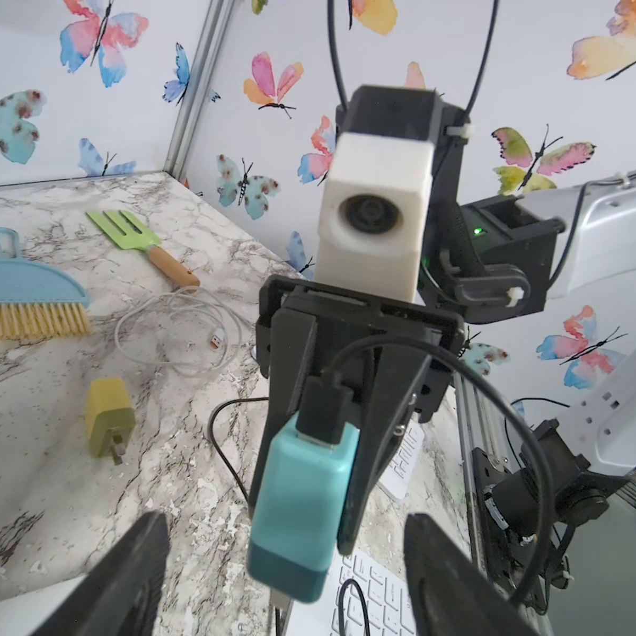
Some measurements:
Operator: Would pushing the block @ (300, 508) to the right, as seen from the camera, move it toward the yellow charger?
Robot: no
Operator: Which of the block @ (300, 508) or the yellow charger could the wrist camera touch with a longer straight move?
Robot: the yellow charger
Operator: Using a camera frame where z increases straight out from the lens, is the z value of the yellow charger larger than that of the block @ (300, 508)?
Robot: yes
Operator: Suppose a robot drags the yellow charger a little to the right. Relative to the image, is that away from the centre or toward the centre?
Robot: toward the centre
